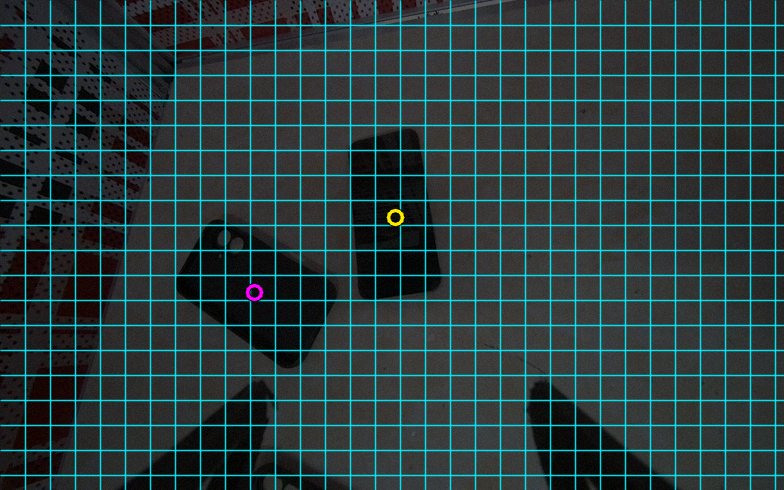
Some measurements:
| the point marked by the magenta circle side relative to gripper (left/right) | left |
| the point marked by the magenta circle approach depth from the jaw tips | 14.6 cm |
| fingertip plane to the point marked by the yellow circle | 16.4 cm |
